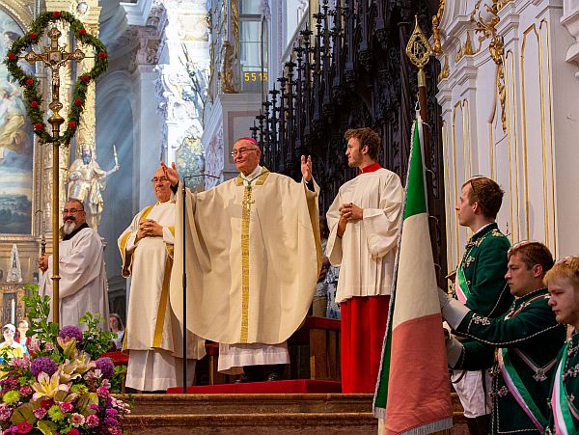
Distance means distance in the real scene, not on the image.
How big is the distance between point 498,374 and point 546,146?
2614 mm

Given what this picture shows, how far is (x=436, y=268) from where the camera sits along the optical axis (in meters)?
4.97

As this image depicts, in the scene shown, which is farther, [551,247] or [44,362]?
[551,247]

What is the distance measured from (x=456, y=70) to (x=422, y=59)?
281 cm

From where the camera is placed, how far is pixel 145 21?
33250 millimetres

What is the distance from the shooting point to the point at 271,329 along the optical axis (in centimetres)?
862

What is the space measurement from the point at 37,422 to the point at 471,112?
5091 millimetres

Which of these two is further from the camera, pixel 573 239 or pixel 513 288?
pixel 573 239

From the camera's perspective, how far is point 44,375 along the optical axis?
477 cm

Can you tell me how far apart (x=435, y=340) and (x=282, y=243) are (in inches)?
170

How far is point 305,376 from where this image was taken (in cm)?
973

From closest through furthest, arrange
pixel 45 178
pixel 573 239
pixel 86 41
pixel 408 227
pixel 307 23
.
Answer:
pixel 408 227 < pixel 573 239 < pixel 86 41 < pixel 307 23 < pixel 45 178

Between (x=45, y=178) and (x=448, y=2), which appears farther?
(x=45, y=178)

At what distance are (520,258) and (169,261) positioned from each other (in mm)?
4793

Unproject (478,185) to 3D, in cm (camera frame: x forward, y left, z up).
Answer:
(560, -92, 16)

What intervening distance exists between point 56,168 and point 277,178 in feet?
5.55

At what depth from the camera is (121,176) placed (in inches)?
1352

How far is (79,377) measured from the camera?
16.1ft

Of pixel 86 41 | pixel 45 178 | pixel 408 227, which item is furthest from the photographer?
pixel 45 178

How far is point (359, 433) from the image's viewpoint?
6.80m

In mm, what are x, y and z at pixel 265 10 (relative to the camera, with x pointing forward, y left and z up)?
(21547, 443, 3888)

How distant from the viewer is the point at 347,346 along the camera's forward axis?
7.77 m

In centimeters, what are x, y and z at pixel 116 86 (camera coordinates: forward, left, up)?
(3497, 527, 399)
